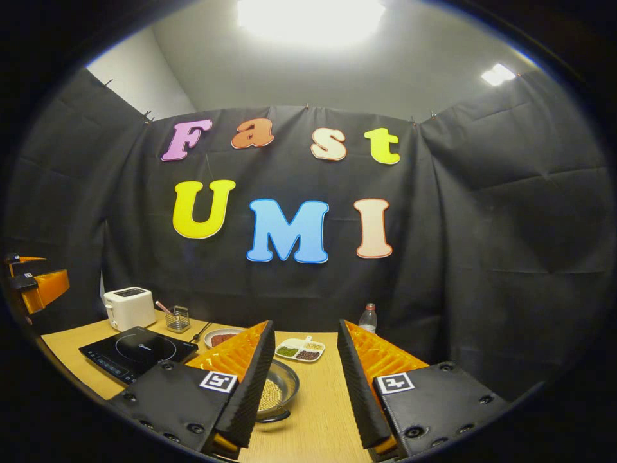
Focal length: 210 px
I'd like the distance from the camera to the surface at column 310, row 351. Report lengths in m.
0.606 m
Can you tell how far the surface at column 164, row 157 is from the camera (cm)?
93.5 cm
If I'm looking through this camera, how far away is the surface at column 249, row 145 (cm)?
101.6 cm
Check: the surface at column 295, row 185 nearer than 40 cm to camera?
no
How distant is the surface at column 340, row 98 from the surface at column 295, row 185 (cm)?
183.7 cm
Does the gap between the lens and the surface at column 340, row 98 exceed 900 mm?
yes
